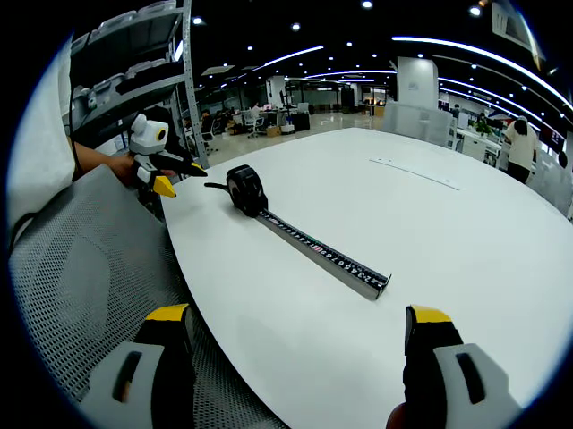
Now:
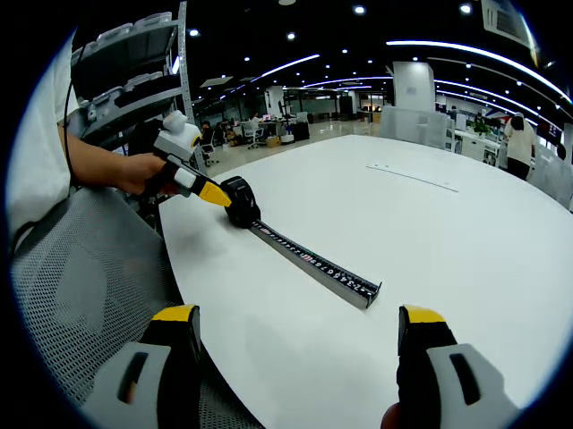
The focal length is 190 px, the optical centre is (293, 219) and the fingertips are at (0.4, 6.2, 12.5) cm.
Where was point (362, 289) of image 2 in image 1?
[373, 281]
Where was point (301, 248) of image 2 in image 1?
[311, 238]
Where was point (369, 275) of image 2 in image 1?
[377, 267]
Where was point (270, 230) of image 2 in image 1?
[279, 220]
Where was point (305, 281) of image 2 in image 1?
[315, 271]
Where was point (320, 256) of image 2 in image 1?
[331, 248]
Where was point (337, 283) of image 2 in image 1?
[348, 274]
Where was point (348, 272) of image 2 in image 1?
[359, 263]
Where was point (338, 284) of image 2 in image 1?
[349, 275]
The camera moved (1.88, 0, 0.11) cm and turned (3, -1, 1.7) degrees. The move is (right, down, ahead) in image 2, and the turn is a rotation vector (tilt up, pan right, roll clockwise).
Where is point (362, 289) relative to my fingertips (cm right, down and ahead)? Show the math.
Match in image 1: (373, 281)
Lens distortion: too large to triangulate
Depth by eye ~ 18.6 cm
Right of the camera ~ 7.4 cm
Down from the camera ~ 7.6 cm
Offset = (right, down, depth) - fingertips = (7.4, 7.6, 18.6) - (0.4, 6.2, 12.5) = (7.0, 1.4, 6.1) cm
If I closed now, would that point be between the fingertips? no
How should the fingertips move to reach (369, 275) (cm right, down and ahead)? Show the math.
Match in image 1: (377, 267)
Lens distortion: too large to triangulate
Depth by eye ~ 21.8 cm
Right of the camera ~ 9.5 cm
Down from the camera ~ 7.1 cm
Offset = (right, down, depth) - fingertips = (9.5, 7.1, 21.8) - (0.4, 6.2, 12.5) = (9.1, 0.9, 9.3) cm
If I closed now, would that point be between the fingertips? no
